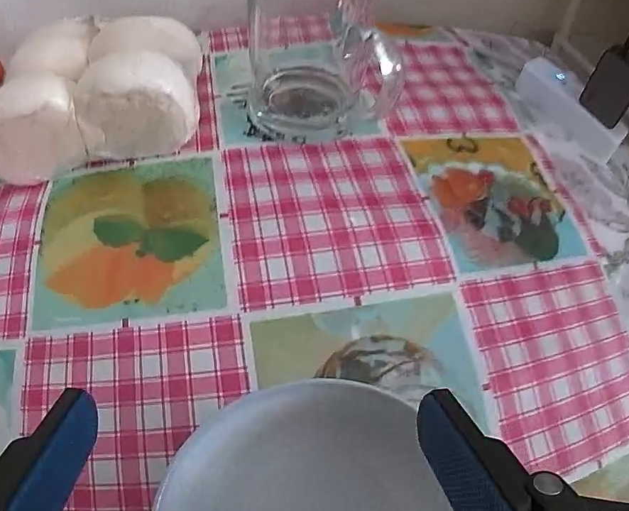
what depth is the spot at [490, 349] at
[a] 0.050 metres [b] 0.223 metres [c] 0.106 metres

[b]

what's the real distance the spot at [565, 268] to the spot at [69, 100]
[a] 0.506 metres [b] 0.774 metres [c] 1.183 metres [d] 0.331 metres

[d]

Which is at a greater distance from the camera, the spot at [374, 408] or the spot at [565, 268]?
[a] the spot at [374, 408] [b] the spot at [565, 268]

[b]

Which one is closer up, the spot at [111, 172] or the spot at [69, 100]?
[a] the spot at [69, 100] [b] the spot at [111, 172]

[a]

Camera distance of the spot at [466, 303]?
[a] 0.090 metres [b] 0.384 metres [c] 0.237 metres [d] 0.146 metres

[c]

Measure the straight-line distance from the spot at [374, 408] to the spot at [490, 349].
[a] 0.103 metres [b] 0.049 metres

[a]

